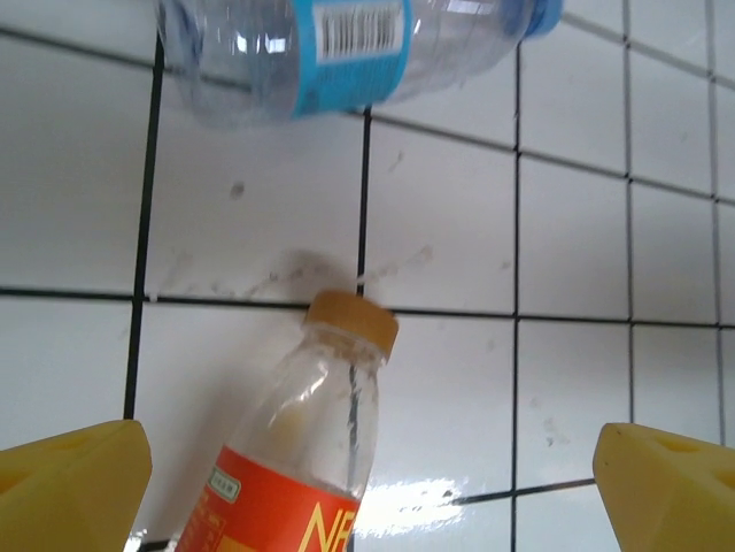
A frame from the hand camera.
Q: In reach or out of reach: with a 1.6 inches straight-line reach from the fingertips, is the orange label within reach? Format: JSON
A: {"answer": false}
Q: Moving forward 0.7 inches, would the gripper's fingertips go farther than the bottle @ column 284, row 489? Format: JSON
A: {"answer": false}
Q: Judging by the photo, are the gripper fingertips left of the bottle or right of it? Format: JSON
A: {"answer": "right"}
